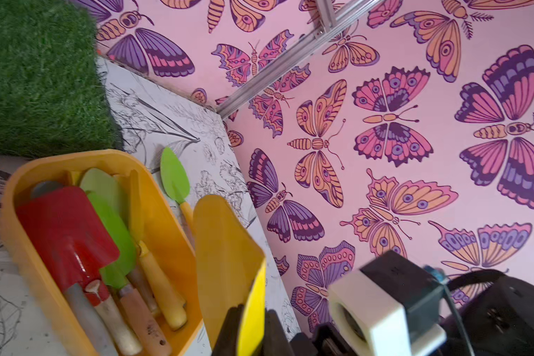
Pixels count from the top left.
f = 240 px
The box at x=37, y=284 on the left side of the tool? Return a boolean.
True
0.17 meters forward along the gripper axis — would that still leave it short of the box at x=37, y=284? Return a boolean.
False
